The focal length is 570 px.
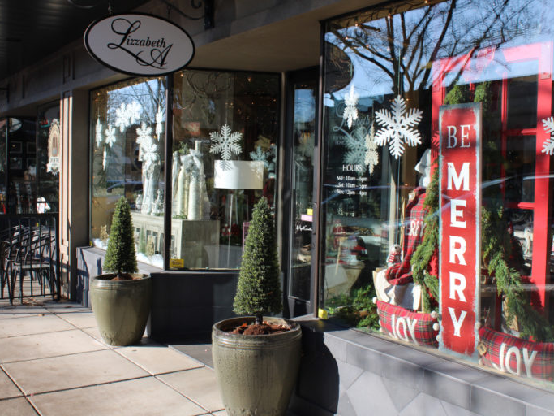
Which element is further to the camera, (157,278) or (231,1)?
(157,278)

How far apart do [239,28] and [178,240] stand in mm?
2591

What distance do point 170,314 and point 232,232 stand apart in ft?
3.79

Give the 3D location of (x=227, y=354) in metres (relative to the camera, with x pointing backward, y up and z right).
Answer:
(-3.98, -1.02, -0.34)

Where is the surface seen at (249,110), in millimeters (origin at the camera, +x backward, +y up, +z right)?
(-6648, 1135, -320)

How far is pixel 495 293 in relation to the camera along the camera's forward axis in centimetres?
354

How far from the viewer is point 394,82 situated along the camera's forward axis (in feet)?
14.1

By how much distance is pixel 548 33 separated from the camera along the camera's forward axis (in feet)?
10.8

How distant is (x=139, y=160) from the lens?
735cm

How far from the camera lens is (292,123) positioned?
6508 mm

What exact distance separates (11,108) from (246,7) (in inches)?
339

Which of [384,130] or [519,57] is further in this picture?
[384,130]

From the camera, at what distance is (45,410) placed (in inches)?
169

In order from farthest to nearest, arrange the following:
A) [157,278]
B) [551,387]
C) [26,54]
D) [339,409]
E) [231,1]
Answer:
[26,54] → [157,278] → [231,1] → [339,409] → [551,387]

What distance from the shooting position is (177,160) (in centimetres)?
662

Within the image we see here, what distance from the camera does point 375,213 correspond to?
15.0 ft

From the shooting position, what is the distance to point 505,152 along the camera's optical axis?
3.47 m

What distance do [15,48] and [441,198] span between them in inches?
304

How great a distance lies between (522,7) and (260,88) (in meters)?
3.62

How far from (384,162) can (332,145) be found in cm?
55

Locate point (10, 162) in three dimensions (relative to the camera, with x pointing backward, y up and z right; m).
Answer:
(-13.43, 1.06, -6.26)

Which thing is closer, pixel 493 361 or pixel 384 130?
pixel 493 361

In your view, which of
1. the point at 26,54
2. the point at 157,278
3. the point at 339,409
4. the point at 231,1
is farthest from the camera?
the point at 26,54
